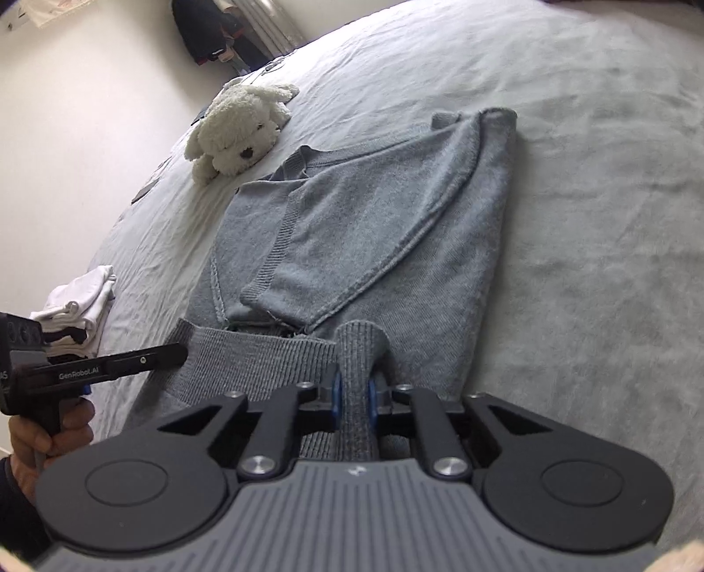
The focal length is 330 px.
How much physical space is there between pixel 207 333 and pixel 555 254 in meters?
0.23

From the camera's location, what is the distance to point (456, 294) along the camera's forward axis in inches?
6.34

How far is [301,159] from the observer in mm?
354

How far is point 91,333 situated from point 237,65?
251.6 centimetres

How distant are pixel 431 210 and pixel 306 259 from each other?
10.0 cm

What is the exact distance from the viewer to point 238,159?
460mm

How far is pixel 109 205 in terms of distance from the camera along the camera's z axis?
1.45 m

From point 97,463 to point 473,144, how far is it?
25.9 centimetres

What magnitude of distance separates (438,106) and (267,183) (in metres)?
0.21

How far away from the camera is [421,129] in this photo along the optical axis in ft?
0.93

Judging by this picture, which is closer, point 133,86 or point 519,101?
point 519,101

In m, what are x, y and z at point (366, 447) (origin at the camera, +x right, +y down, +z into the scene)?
(0.005, 0.064, 0.125)

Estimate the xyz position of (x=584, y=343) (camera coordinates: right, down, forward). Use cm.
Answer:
(10.8, 2.4, 12.4)

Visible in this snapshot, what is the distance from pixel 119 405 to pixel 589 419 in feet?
1.46

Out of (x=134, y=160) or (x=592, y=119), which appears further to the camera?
(x=134, y=160)

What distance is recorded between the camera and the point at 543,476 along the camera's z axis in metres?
0.05

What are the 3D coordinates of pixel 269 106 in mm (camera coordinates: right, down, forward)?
(-140, -307, 467)

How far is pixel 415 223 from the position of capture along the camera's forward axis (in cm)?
20.3

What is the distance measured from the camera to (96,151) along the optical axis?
1.33m

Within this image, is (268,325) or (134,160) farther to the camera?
(134,160)

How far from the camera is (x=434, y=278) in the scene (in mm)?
177

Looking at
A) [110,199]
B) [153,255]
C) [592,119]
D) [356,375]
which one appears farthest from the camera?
[110,199]

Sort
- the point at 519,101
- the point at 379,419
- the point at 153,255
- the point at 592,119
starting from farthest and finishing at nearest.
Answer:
1. the point at 153,255
2. the point at 519,101
3. the point at 592,119
4. the point at 379,419
